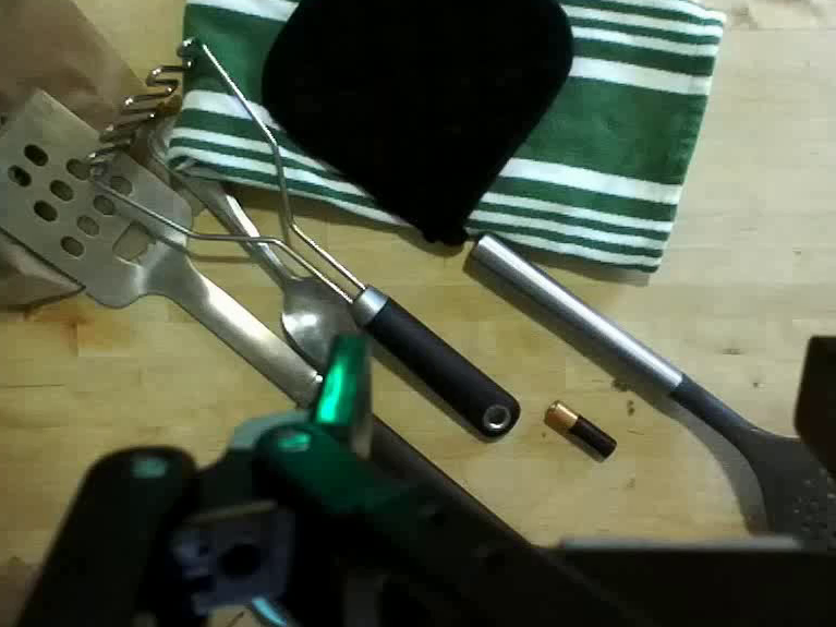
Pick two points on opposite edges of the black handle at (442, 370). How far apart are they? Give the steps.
Actual span ≈ 13.0 cm
Endpoints: (356, 300), (511, 426)
Span in pixels = √((511 - 356)² + (426 - 300)²) = 200 px
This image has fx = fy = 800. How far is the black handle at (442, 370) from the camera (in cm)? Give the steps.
Depth = focal length × actual span / span in pixels = 800 × 13.0 / 200 = 52.0 cm
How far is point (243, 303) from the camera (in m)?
0.53
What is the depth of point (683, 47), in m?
0.48
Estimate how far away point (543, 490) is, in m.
0.54
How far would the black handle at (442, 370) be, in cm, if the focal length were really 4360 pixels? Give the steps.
Depth = focal length × actual span / span in pixels = 4360 × 13.0 / 200 = 283.4 cm
